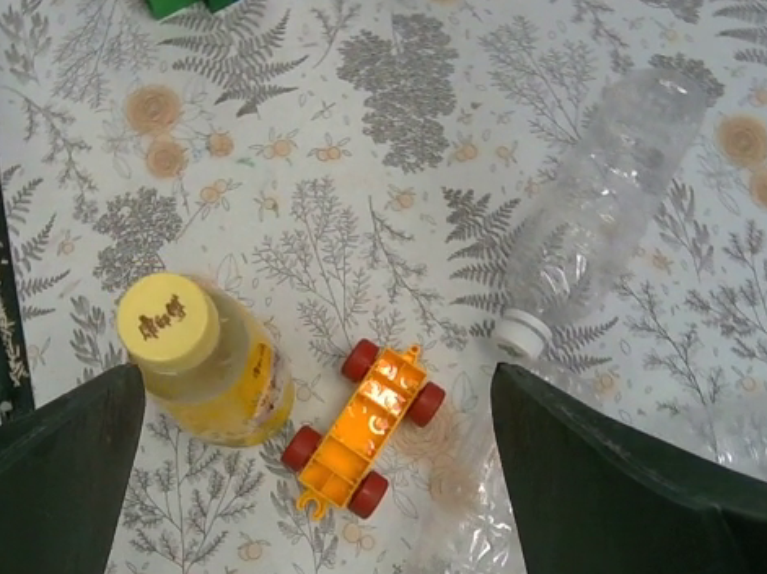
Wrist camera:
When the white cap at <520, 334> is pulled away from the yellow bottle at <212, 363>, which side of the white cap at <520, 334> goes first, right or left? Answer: Right.
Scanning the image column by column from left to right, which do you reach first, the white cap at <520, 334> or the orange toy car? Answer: The orange toy car.
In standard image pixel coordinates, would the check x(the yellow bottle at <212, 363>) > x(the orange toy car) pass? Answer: No.
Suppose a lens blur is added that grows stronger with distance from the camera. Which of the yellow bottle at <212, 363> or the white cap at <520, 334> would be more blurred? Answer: The white cap.
